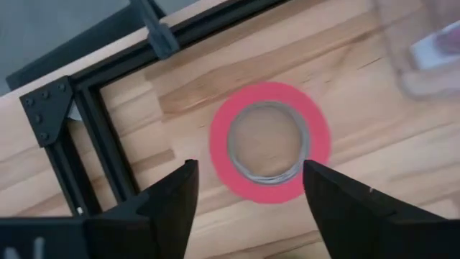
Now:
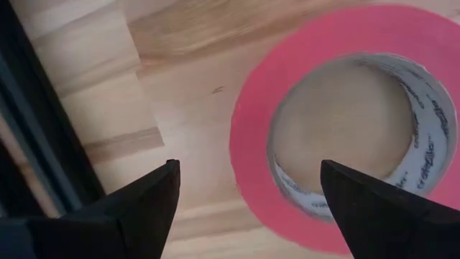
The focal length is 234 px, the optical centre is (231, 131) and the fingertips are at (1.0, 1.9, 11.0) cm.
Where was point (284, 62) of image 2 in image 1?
[229, 109]
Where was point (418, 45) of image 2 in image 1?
[284, 97]
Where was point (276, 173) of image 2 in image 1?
[237, 167]
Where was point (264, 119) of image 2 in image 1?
[224, 136]
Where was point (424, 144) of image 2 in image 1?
[305, 142]
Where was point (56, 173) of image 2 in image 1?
[118, 178]
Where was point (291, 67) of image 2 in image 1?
[233, 111]
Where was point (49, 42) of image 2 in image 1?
[117, 110]
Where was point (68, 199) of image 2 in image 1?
[124, 194]
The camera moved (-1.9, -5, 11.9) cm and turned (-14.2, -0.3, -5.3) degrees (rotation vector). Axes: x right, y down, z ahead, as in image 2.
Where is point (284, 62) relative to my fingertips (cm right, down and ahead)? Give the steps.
Same point in image 1: (229, 109)
Lens distortion: small
Corrected for the turn = (229, 109) rotated by (14.2, 0.3, 5.3) degrees = (235, 48)
Disparity in x = 235 − 284 = -49 px
Pixels from centre = 235 − 231 = 4 px
Depth = (focal length × move right − pixels from centre × move ahead) / disparity = (234 × (-1.9) − 4 × 11.9) / (-49) = (-444.6 − 47.6) / (-49) = -492.2 / (-49) = 10.0 cm
Right of the camera = (x − centre x) × depth / focal length = (284 − 231) × 10.0 / 234 = 2.3 cm
Down from the camera = (y − centre y) × depth / focal length = (62 − 131) × 10.0 / 234 = -2.9 cm
From the fingertips = (right, down, depth) − fingertips = (2.3, -2.9, 10.0) − (1.0, 1.9, 11.0) = (1.3, -4.8, -1.0) cm
Between the fingers? no
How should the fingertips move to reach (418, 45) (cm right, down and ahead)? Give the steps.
Same point in image 1: (284, 97)
Lens distortion: small
Corrected for the turn = (284, 97) rotated by (14.2, 0.3, 5.3) degrees = (295, 40)
Disparity in x = 295 − 418 = -123 px
Pixels from centre = 295 − 231 = 64 px
Depth = (focal length × move right − pixels from centre × move ahead) / disparity = (234 × (-1.9) − 64 × 11.9) / (-123) = (-444.6 − 761.6) / (-123) = -1206.2 / (-123) = 9.8 cm
Right of the camera ≈ 8.0 cm
Down from the camera ≈ -3.7 cm
From the fingertips = (right, down, depth) − fingertips = (8.0, -3.7, 9.8) − (1.0, 1.9, 11.0) = (7.0, -5.6, -1.2) cm
Between the fingers? no
